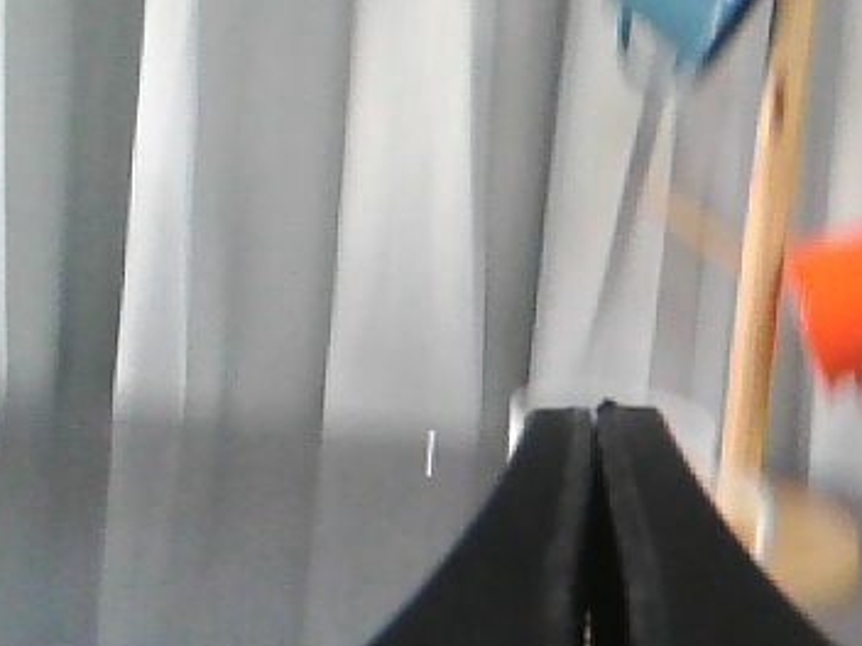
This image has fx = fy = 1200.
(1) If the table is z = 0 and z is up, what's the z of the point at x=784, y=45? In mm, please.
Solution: 262
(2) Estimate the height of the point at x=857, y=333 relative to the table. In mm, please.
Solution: 124
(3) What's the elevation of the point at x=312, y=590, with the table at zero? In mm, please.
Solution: 0
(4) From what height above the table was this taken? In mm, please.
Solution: 246
